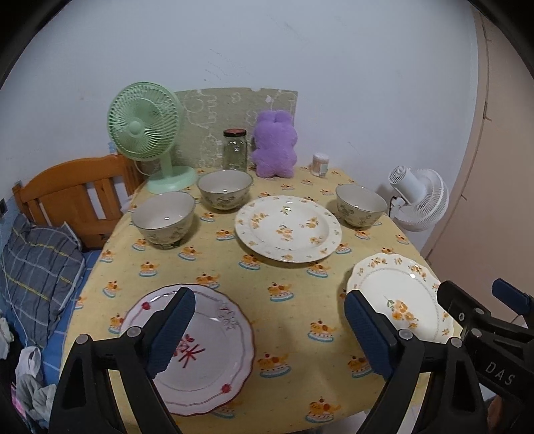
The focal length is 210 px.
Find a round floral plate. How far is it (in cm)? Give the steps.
Location: (287, 227)
Opposite edges: (234, 222), (341, 235)
Size in pixels = √((341 − 234)² + (235 − 222)²) = 108 px
Physical size ≈ 20.3 cm
Distance from the camera = focal length × physical size / size in pixels = 210 × 20.3 / 108 = 39.5 cm
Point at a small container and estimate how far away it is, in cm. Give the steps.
Location: (320, 164)
Opposite edges: (317, 176), (322, 154)
Size in pixels = √((322 − 317)² + (176 − 154)²) = 23 px
Physical size ≈ 7.5 cm
Distance from the camera = focal length × physical size / size in pixels = 210 × 7.5 / 23 = 68.5 cm
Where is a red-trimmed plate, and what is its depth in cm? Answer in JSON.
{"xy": [207, 350], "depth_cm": 21.9}
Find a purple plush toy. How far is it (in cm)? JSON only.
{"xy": [273, 143], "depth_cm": 57.1}
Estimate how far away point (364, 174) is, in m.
0.79
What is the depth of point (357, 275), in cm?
30.0
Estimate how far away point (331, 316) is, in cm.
27.5
